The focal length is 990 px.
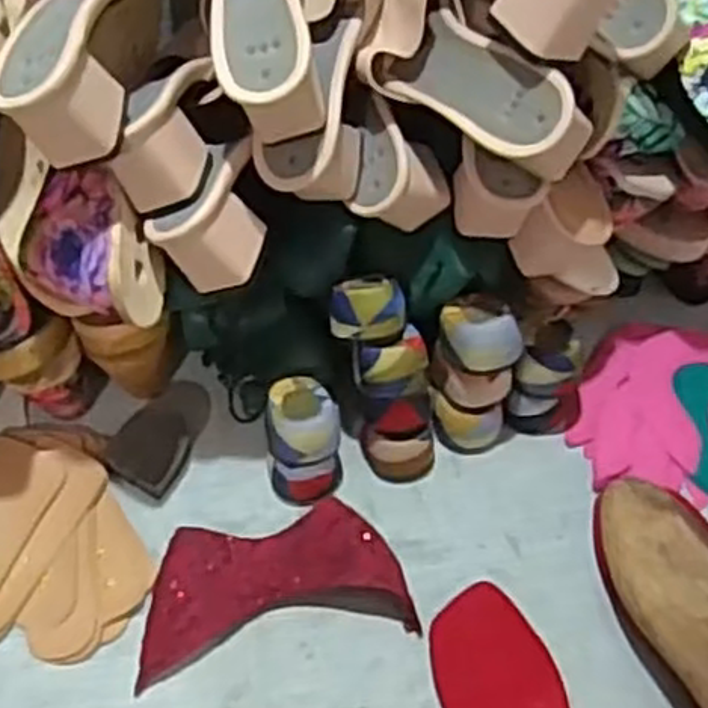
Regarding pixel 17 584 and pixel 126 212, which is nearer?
pixel 126 212

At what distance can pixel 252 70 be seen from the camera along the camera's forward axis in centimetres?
56.0

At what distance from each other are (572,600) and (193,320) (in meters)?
0.322

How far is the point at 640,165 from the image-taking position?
71.0 cm

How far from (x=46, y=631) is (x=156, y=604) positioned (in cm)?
7.6

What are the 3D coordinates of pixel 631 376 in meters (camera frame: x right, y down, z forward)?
(0.214, 0.017, 0.784)

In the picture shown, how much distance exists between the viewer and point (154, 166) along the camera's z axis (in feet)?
1.910

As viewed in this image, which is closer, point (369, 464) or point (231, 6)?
point (231, 6)

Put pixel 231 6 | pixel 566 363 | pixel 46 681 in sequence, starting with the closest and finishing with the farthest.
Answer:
pixel 231 6
pixel 46 681
pixel 566 363

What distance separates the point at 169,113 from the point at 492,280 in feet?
0.929

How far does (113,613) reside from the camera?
67.3 cm

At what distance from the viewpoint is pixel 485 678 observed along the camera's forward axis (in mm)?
636

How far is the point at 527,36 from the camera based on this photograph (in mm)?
569

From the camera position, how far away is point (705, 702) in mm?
601

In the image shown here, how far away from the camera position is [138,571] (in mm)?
690

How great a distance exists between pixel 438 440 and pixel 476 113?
0.271 meters

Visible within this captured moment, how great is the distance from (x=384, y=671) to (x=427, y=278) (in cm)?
26.8

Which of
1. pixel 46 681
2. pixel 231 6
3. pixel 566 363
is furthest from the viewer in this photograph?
pixel 566 363

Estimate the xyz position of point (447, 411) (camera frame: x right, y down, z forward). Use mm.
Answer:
(69, 42, 743)

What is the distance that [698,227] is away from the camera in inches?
29.86

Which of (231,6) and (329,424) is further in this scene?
(329,424)

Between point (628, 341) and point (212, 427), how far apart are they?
339mm

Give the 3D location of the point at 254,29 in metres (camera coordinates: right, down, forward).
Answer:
(-0.058, -0.191, 0.571)
